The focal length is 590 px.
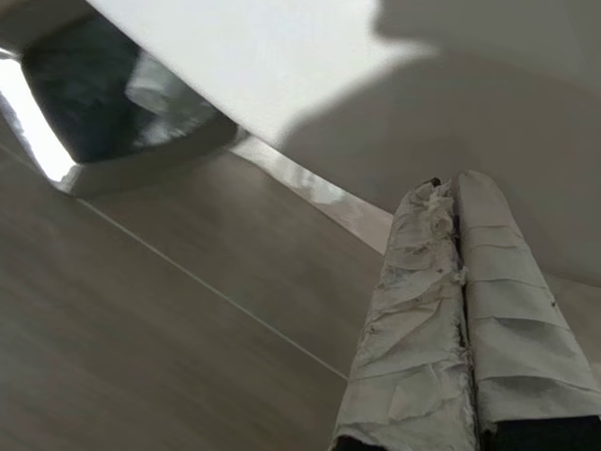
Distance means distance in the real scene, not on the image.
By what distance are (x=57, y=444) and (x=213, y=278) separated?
24.9cm

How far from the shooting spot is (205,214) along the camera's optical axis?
73.6 cm

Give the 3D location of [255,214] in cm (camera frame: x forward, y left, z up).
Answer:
(79.3, 5.6, 1.5)

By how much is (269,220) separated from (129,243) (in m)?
0.212

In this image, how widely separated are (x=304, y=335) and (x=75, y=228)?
260mm

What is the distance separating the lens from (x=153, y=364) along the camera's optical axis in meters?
0.540

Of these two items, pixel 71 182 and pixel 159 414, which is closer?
pixel 159 414

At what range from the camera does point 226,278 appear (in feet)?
2.205

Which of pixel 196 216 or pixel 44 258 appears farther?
pixel 196 216

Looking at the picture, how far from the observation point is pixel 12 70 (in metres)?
0.585

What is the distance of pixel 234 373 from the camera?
1.892ft

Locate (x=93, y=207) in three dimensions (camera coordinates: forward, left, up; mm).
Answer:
(646, 212, 18)

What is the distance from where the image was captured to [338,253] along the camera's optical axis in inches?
32.45

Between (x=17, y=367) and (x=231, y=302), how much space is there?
22.2 centimetres

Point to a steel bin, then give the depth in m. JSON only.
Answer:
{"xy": [87, 112], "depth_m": 0.642}

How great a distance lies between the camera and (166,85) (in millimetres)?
658

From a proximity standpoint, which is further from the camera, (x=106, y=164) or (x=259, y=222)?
(x=259, y=222)

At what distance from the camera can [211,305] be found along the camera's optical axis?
24.77 inches
